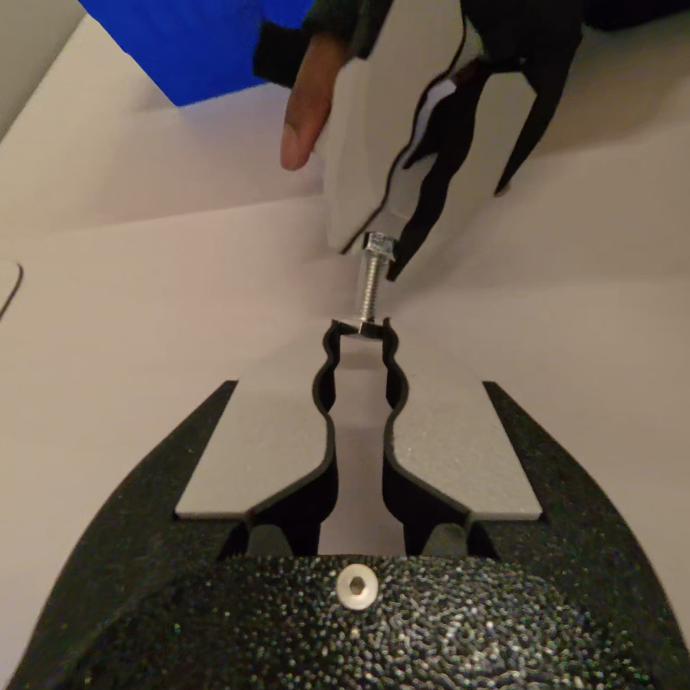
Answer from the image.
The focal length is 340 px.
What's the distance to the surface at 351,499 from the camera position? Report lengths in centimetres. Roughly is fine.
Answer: 15 centimetres
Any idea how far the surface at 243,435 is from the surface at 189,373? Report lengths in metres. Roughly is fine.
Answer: 0.15 metres
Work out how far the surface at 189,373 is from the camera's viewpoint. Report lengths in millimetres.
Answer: 213 millimetres
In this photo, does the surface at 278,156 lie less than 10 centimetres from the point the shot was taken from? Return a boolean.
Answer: false
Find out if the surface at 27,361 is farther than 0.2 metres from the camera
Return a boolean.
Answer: true
